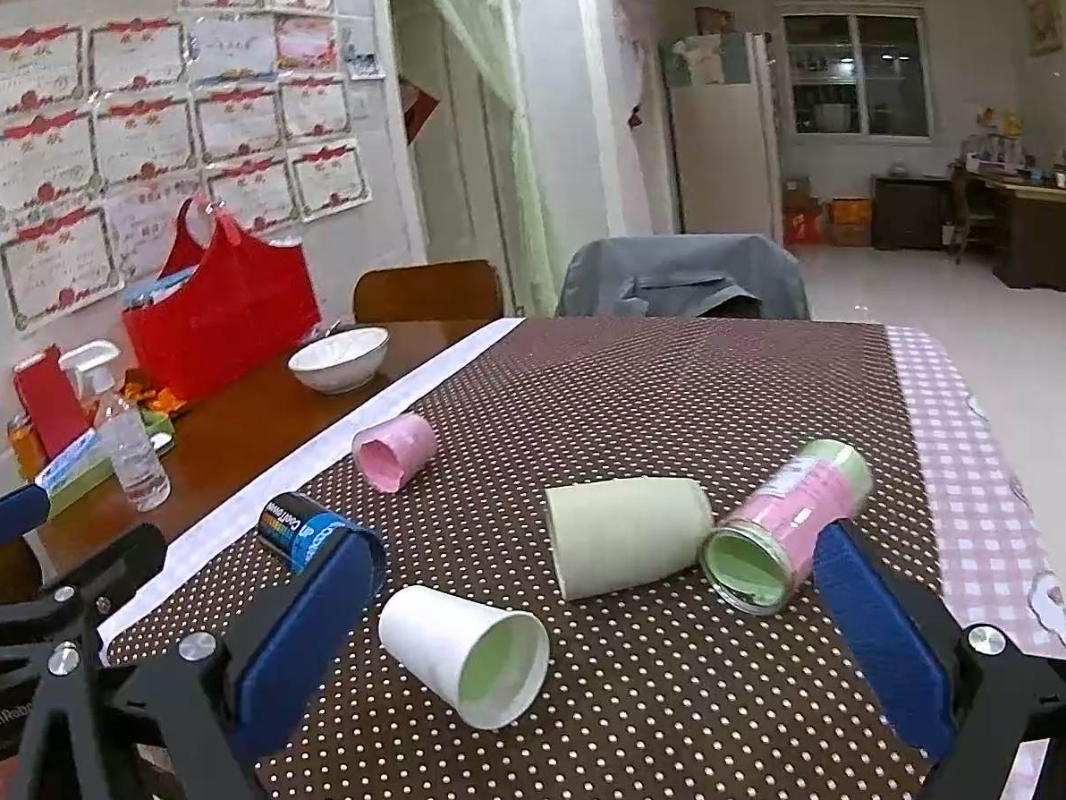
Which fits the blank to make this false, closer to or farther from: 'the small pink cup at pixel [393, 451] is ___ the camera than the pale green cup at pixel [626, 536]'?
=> closer to
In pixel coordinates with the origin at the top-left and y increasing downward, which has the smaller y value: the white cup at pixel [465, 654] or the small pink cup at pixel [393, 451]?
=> the small pink cup
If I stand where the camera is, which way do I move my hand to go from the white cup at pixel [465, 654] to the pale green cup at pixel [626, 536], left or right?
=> right
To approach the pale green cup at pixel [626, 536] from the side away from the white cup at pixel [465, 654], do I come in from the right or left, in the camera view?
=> right
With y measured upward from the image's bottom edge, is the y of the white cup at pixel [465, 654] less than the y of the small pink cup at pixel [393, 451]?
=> yes
